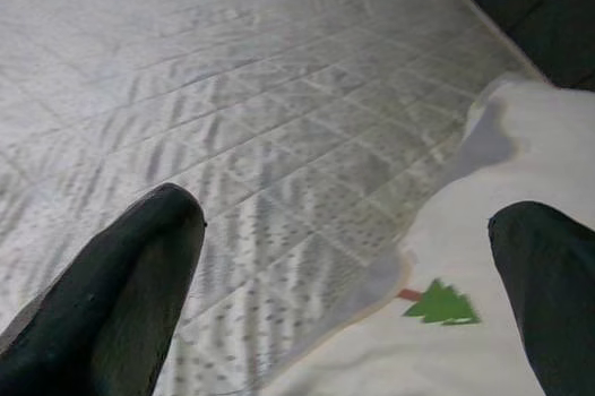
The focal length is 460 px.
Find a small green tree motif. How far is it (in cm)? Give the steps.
Pixel: (440, 303)
Edges: (418, 295), (469, 323)
Apparent size = sqrt((469 - 418)**2 + (323 - 295)**2) = 58 px
Physical size ~ 3.9 cm
Depth = focal length * physical size / apparent size = 460 * 3.9 / 58 = 30.9 cm
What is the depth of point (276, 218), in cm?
55.4
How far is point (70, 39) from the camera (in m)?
0.860
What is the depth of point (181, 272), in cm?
9.1
